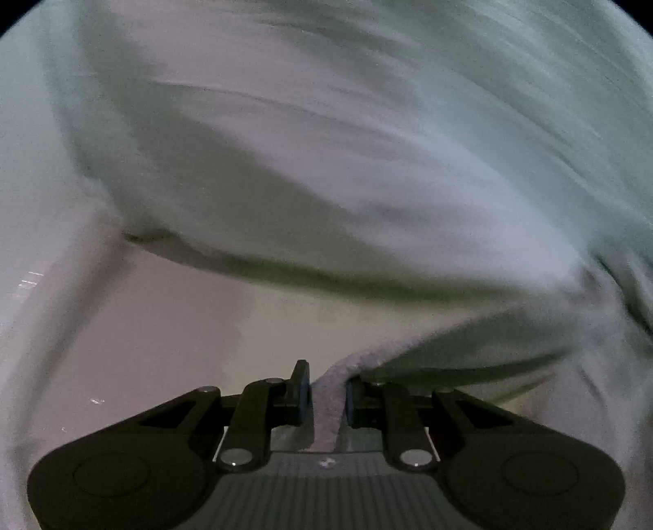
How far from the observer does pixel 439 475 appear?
5.3 centimetres

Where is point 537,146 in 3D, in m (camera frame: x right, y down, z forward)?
(0.237, -0.161, 0.254)

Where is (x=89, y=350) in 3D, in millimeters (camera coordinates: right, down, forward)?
(-261, 67, 254)

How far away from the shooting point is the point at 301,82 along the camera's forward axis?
0.224 metres

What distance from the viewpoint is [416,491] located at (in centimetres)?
4.7

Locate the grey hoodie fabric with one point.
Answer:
(326, 407)

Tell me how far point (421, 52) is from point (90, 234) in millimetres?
476

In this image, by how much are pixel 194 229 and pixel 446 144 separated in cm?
29.0

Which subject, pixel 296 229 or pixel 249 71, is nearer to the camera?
pixel 249 71

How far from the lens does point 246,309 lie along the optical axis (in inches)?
11.86

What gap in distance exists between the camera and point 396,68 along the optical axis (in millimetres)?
223

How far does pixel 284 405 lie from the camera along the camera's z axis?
9.2 cm

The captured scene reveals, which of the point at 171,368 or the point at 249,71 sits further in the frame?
the point at 171,368

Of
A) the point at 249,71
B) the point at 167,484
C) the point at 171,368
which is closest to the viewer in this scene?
the point at 167,484

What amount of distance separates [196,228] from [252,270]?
0.271 feet

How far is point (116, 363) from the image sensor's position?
24.7 centimetres

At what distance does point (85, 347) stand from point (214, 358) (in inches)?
6.55

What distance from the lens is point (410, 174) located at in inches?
10.48
